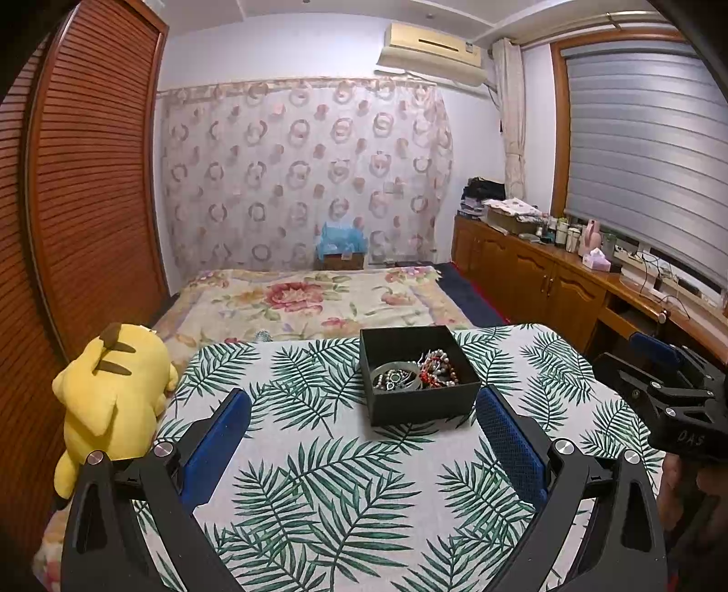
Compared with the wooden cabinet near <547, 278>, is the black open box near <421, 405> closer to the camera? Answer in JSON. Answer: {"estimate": true}
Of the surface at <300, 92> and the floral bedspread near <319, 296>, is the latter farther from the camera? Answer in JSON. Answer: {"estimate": false}
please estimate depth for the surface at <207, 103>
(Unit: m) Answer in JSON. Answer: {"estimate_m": 1.498}
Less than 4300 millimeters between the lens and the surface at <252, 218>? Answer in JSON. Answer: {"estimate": true}
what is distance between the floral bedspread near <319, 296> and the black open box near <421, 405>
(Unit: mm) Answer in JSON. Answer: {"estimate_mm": 1008}
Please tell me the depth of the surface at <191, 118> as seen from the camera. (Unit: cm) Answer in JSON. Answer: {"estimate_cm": 151.0}
